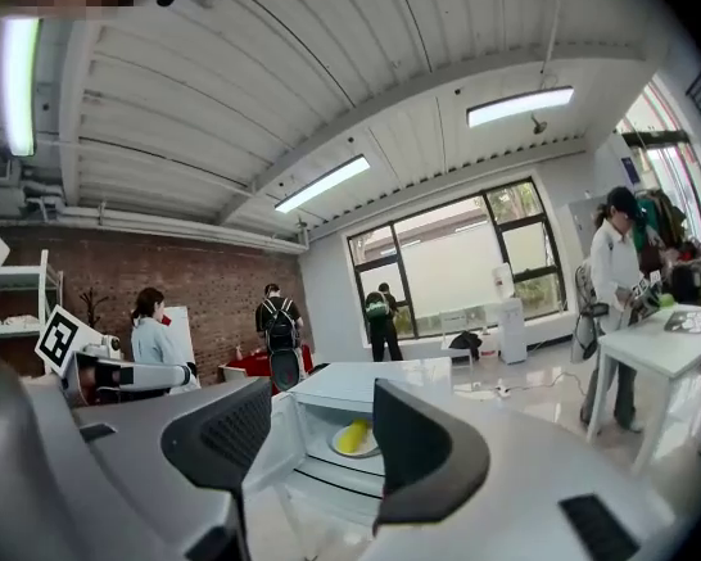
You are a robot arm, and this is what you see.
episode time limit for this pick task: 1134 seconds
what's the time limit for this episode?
the episode time limit is 1134 seconds.

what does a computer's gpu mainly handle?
graphics and parallel calculations

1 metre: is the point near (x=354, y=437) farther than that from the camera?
no

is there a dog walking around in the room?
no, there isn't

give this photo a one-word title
workshop

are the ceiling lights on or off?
they're on

